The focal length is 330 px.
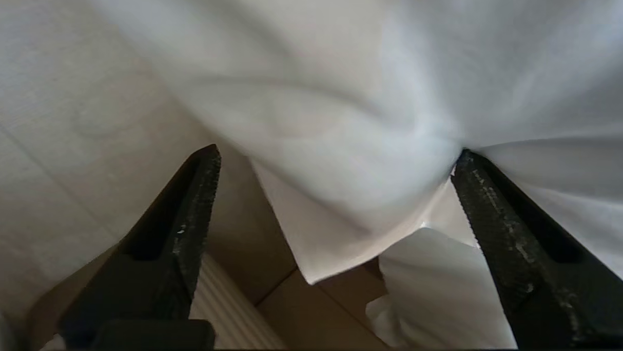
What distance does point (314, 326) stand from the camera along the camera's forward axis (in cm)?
70.6

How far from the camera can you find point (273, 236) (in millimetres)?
728

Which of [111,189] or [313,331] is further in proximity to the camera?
[313,331]

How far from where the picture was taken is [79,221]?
0.472 meters

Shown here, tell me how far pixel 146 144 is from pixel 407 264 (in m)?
0.403

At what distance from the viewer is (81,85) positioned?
0.418 meters

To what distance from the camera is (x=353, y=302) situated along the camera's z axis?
728mm

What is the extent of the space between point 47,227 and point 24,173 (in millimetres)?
81

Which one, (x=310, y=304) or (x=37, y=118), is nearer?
(x=37, y=118)

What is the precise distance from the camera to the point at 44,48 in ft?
1.256

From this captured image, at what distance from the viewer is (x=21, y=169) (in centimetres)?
41.1

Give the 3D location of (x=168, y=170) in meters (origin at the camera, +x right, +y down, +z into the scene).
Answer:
(-0.226, -0.008, 0.527)

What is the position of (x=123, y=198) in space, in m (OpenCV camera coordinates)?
(-0.282, 0.034, 0.501)

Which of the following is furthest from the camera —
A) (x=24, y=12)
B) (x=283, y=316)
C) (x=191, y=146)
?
(x=283, y=316)

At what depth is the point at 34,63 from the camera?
383mm

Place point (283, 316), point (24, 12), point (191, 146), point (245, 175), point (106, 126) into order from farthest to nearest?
point (283, 316), point (245, 175), point (191, 146), point (106, 126), point (24, 12)

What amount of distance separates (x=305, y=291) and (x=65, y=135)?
55.8 centimetres

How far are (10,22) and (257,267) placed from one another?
0.559 meters

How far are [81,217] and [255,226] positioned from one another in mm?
300

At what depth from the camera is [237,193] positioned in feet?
2.027

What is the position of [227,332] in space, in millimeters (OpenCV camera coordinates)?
(-94, 174, 369)

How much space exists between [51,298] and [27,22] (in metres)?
0.358

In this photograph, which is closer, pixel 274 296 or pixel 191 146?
pixel 191 146
